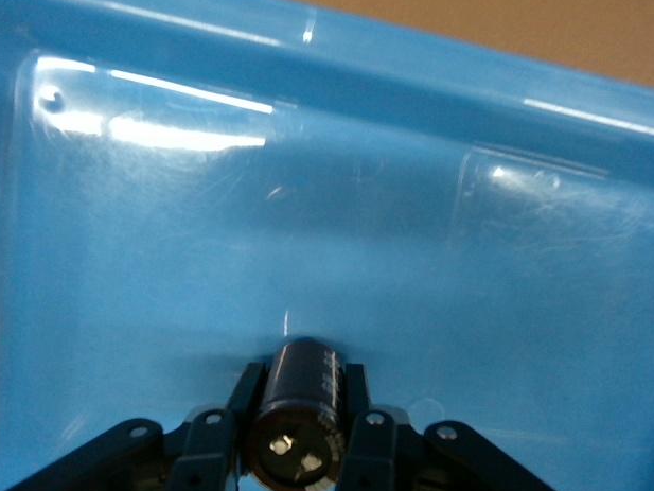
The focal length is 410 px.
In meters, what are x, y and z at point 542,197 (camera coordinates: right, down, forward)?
(0.080, -0.018, 0.152)

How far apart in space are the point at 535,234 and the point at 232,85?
12.3 centimetres

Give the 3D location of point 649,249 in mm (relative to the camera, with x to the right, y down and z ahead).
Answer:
(125, 2, 157)

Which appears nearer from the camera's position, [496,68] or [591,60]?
[496,68]

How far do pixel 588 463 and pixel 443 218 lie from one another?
0.13 m

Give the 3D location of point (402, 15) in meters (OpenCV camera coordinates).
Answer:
(0.026, -0.078, 0.139)

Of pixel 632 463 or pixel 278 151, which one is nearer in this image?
pixel 278 151

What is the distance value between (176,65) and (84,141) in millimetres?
43

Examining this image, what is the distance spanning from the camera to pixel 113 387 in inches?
6.36

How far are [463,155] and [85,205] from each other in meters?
0.14

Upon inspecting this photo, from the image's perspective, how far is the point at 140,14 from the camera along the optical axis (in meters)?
0.11

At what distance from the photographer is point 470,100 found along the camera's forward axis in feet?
0.41

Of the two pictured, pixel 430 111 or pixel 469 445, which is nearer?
pixel 469 445

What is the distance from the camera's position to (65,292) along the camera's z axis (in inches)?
6.02

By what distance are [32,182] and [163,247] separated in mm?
50

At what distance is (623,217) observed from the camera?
0.506 ft

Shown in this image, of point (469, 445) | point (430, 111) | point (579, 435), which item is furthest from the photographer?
point (579, 435)

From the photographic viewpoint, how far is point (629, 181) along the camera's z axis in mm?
151

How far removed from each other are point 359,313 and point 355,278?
0.01 meters

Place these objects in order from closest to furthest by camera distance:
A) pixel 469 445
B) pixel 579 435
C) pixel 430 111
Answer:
1. pixel 469 445
2. pixel 430 111
3. pixel 579 435

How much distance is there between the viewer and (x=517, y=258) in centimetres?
15.6

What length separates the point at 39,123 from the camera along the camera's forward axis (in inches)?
5.53

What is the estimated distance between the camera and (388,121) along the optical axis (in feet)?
0.47
